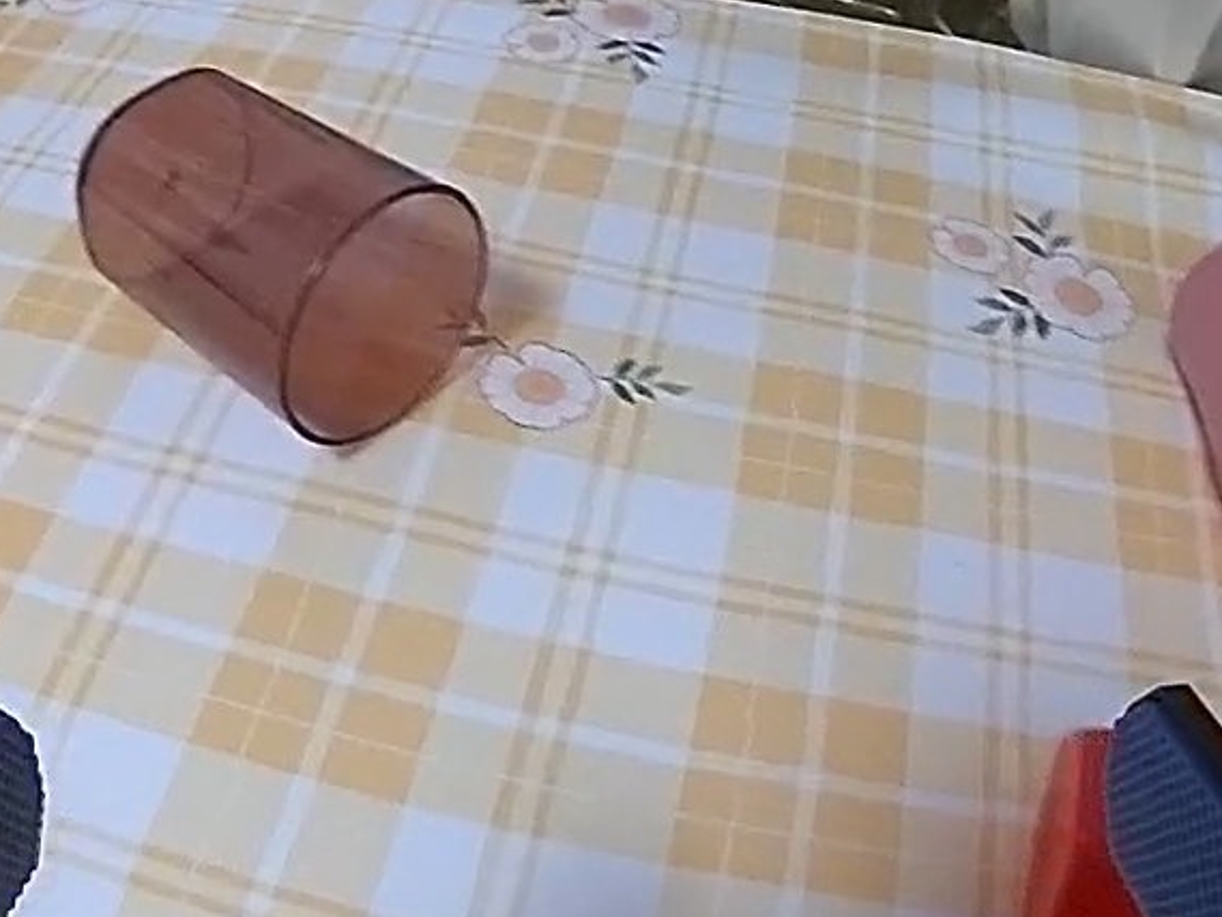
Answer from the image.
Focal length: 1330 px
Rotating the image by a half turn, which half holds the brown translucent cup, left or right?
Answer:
Right
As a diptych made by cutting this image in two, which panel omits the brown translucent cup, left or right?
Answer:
Right
